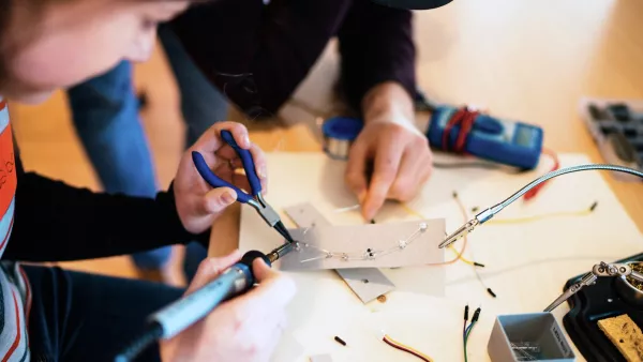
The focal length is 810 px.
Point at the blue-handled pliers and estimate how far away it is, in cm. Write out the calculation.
Pixel: (251, 180)
Opposite edges: (195, 151), (293, 241)
Span in pixels = √((293 − 195)² + (241 − 151)²) = 133 px
Real span ≈ 14.0 cm
Depth = focal length × real span / span in pixels = 810 × 14.0 / 133 = 85.3 cm
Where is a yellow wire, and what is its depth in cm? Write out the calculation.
Pixel: (539, 216)
Opposite edges: (484, 223), (591, 211)
Span in pixels = √((591 − 484)² + (223 − 211)²) = 108 px
Real span ≈ 12.3 cm
Depth = focal length × real span / span in pixels = 810 × 12.3 / 108 = 92.2 cm
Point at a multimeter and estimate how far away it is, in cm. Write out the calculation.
Pixel: (490, 138)
Opposite edges: (430, 123), (541, 150)
Span in pixels = √((541 − 430)² + (150 − 123)²) = 114 px
Real span ≈ 14.1 cm
Depth = focal length × real span / span in pixels = 810 × 14.1 / 114 = 100.2 cm
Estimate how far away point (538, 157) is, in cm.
98.5
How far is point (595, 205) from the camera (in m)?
0.940
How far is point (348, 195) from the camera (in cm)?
94.4
